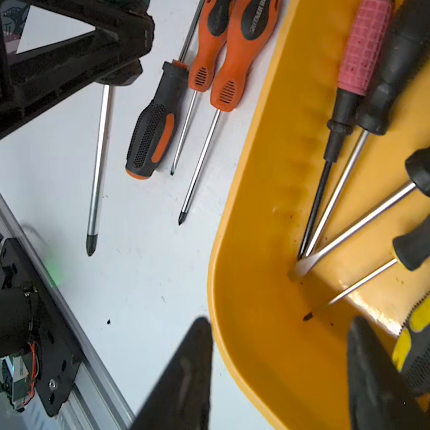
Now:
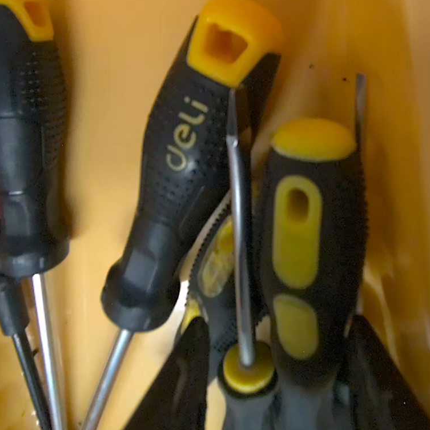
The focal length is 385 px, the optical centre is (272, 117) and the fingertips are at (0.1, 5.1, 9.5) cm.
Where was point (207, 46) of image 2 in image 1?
out of view
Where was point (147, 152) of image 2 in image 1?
out of view
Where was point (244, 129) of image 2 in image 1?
out of view
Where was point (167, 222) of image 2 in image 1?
out of view
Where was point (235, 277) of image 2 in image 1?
out of view
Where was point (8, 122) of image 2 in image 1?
[412, 44]
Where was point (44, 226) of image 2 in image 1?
[387, 110]
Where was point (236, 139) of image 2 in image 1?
out of view
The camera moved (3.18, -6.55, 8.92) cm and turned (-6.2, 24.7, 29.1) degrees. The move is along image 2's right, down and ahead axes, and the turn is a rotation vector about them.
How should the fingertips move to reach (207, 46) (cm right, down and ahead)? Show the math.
In image 1: out of view, so can't triangulate
Depth by eye: about 9.2 cm
Right of the camera = (x - centre x) * depth / focal length = (207 - 272) * 9.2 / 385 = -1.6 cm
Down from the camera = (y - centre y) * depth / focal length = (46 - 117) * 9.2 / 385 = -1.7 cm
Offset = (right, down, depth) - fingertips = (-1.6, -1.7, 9.2) - (0.1, 5.1, 9.5) = (-1.7, -6.8, -0.3) cm
Would closing now pinch that exact spot? no
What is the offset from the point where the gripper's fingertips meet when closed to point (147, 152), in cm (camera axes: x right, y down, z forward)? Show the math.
In image 1: out of view, so can't triangulate
Depth by eye: about 9.8 cm
Right of the camera = (x - centre x) * depth / focal length = (147 - 272) * 9.8 / 385 = -3.2 cm
Down from the camera = (y - centre y) * depth / focal length = (152 - 117) * 9.8 / 385 = 0.9 cm
Offset = (right, down, depth) - fingertips = (-3.2, 0.9, 9.8) - (0.1, 5.1, 9.5) = (-3.3, -4.2, 0.3) cm
Would closing now pinch that exact spot? no
